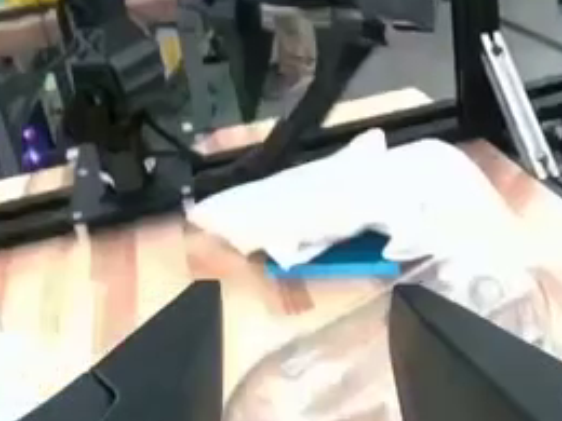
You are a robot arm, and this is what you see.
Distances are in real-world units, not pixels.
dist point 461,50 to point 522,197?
about 174 mm
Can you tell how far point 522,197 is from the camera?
about 614 mm
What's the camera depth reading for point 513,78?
about 674 mm
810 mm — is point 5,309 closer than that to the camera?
yes
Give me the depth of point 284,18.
about 480 mm
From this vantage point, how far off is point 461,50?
about 701 mm
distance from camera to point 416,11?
about 426 mm
